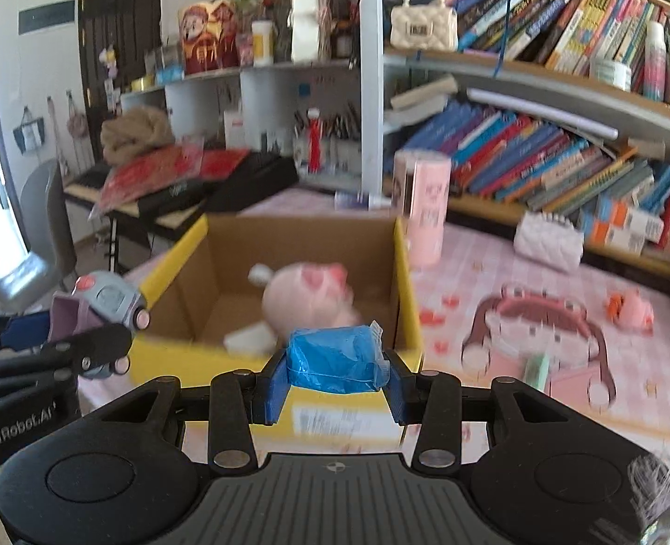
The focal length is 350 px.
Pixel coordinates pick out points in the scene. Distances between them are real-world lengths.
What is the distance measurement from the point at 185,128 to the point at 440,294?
110.8 centimetres

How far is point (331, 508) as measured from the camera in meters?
0.04

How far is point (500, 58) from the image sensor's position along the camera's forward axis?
0.46 m

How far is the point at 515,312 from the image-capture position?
426 millimetres

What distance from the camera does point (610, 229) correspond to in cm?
49.8

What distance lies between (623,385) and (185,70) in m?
1.25

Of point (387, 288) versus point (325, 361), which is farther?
point (387, 288)

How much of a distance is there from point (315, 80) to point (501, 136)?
63.3 centimetres

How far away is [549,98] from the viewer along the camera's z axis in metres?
0.56

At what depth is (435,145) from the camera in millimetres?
681

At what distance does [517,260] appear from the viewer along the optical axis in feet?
1.76

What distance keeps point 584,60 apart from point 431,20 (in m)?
0.30

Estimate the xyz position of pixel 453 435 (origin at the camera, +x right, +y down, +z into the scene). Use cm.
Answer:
(2.4, 3.4, 6.3)

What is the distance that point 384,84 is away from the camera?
617 millimetres

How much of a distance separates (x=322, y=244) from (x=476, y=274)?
253 mm

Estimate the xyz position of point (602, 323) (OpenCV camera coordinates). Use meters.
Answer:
(0.389, 0.073, 0.393)

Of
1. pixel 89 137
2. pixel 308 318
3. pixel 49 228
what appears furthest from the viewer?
pixel 89 137

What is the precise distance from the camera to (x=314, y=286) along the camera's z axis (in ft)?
0.95

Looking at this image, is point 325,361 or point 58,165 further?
point 58,165

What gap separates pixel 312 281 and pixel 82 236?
2744 millimetres

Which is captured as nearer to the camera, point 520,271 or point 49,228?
point 520,271

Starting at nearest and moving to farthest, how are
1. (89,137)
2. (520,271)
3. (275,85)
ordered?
1. (520,271)
2. (275,85)
3. (89,137)

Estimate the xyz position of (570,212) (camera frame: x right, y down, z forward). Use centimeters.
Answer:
(46.9, -12.1, 57.3)
